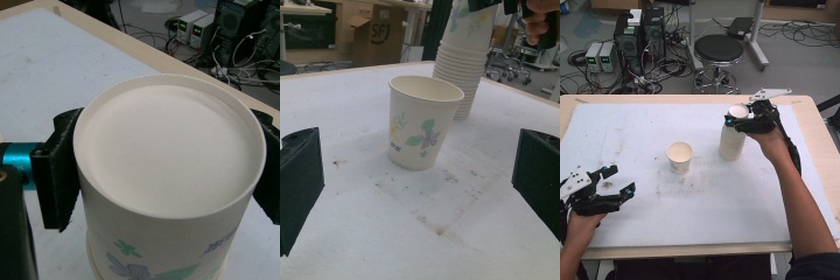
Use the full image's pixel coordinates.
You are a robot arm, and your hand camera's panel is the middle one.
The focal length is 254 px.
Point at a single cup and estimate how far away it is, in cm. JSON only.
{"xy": [422, 123], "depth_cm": 22.9}
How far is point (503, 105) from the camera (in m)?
0.486
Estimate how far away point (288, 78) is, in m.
0.435
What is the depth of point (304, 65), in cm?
255.2
